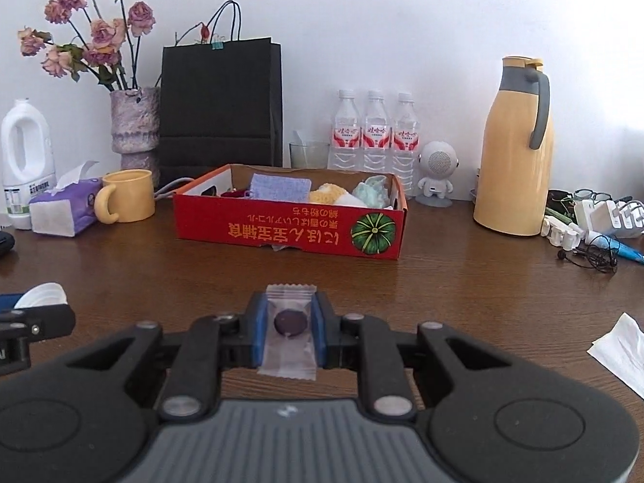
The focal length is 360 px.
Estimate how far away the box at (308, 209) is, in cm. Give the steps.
Real size ≈ 32.3 cm
Edge pixels: (174, 197), (405, 218)
Size in pixels = √((405 - 174)² + (218 - 197)²) = 232 px
Depth = focal length · real size / size in pixels = 360 · 32.3 / 232 = 50.1 cm
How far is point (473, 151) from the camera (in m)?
0.732
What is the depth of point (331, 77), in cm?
74.5
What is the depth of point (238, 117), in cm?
69.6
